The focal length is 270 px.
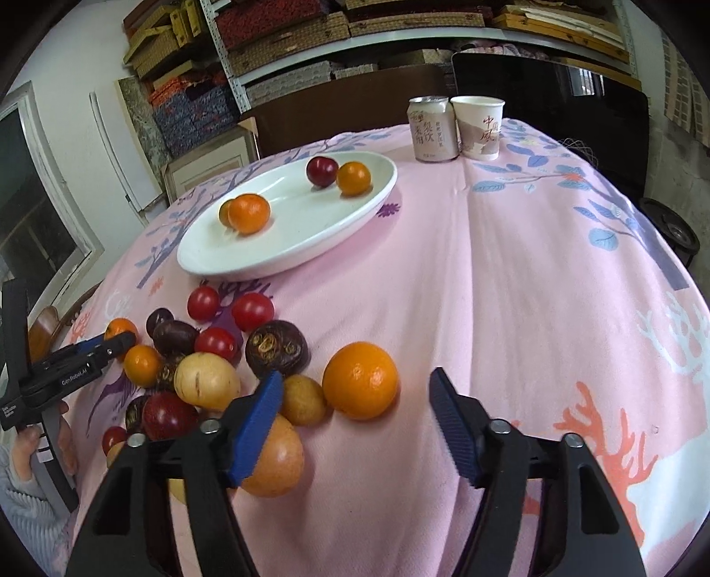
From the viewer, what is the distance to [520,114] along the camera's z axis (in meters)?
0.699

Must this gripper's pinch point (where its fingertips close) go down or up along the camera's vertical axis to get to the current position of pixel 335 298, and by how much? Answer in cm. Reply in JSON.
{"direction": "up", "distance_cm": 4.0}

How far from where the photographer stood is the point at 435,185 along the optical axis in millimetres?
278

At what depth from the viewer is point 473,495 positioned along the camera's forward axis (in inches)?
3.53

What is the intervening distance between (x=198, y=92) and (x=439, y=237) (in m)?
1.546

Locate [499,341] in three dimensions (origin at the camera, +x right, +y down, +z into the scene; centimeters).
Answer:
(7.9, 2.1, 13.6)

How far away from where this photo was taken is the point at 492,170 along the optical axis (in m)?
0.274

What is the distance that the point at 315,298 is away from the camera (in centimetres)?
20.1

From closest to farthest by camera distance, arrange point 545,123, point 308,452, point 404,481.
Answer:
point 404,481 → point 308,452 → point 545,123

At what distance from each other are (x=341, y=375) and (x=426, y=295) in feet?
0.274

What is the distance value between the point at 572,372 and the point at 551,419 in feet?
0.097

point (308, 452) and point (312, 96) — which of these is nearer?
point (308, 452)

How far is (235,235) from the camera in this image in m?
0.297

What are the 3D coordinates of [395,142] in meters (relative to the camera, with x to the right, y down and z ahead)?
(0.067, -0.279, 0.414)

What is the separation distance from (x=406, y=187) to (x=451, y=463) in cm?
27.6

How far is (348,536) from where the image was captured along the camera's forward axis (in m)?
0.090

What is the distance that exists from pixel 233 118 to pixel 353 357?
1434mm

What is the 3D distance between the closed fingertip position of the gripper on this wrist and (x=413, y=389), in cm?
2.9

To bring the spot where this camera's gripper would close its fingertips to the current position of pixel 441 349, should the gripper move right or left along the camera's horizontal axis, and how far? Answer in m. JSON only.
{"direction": "right", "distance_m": 0.045}

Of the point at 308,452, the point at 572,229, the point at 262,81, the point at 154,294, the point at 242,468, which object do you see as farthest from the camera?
the point at 262,81

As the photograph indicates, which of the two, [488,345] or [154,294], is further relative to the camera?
[154,294]

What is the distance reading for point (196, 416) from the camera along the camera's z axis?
0.451ft

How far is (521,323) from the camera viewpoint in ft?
0.454

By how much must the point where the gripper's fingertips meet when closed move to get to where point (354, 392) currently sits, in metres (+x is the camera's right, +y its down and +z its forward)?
(-0.002, 0.003, -0.013)

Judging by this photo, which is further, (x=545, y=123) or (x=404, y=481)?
(x=545, y=123)

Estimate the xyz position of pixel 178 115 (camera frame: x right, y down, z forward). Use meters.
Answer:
(-0.976, -1.027, 0.988)

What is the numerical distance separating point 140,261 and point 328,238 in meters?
0.404
